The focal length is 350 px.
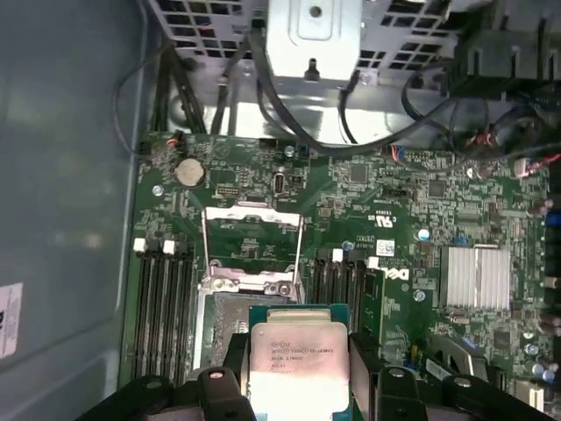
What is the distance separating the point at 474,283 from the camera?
0.239 meters

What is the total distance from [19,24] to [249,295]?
7.47 inches

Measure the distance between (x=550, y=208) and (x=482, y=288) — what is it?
82 mm

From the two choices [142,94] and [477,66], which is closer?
[477,66]

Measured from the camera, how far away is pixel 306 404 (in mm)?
151

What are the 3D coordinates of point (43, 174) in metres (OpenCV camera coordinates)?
(-0.108, -0.018, 0.158)

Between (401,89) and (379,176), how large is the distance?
0.077 meters

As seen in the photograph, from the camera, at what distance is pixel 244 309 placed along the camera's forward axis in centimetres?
24.5

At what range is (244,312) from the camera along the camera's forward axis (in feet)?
0.804

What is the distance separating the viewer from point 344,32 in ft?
0.585

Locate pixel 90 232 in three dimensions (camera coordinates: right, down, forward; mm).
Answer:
(-110, 11, 203)

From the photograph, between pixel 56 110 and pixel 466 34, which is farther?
pixel 466 34

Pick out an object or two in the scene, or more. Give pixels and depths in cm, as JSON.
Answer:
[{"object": "cpu cover", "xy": [252, 247], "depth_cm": 25.3}]

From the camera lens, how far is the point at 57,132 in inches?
6.53

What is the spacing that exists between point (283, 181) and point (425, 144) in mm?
119

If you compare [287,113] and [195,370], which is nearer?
[287,113]

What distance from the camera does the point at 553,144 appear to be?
0.250 metres

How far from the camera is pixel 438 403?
0.104 metres
